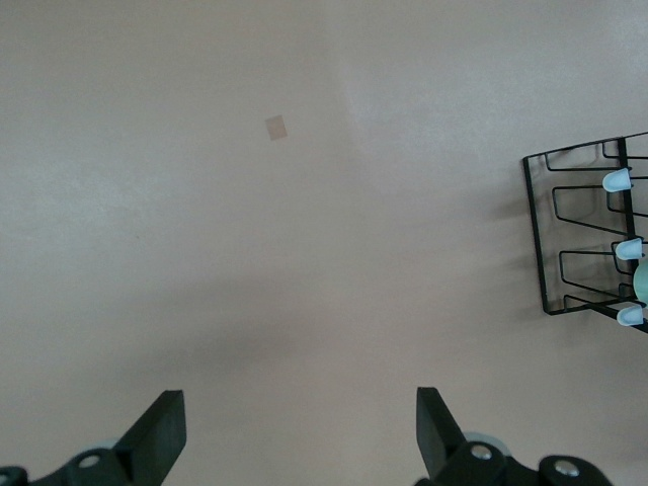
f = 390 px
What's the distance from my viewpoint to pixel (350, 150)? Use a full sentence.
=> The camera's distance to pixel (350, 150) comes out to 21.2 in.
How far is pixel (540, 111) from where the picture was taken? Use a full sentence.
=> Pixel (540, 111) has a depth from the camera of 20.6 in.
Checking: how far is pixel (48, 444) from my camera right now? Use a full sentence.
=> The camera is separated from pixel (48, 444) by 24.2 in.
the depth at pixel (254, 368)? Use a full sentence.
=> Pixel (254, 368) lies at roughly 23.1 in from the camera.
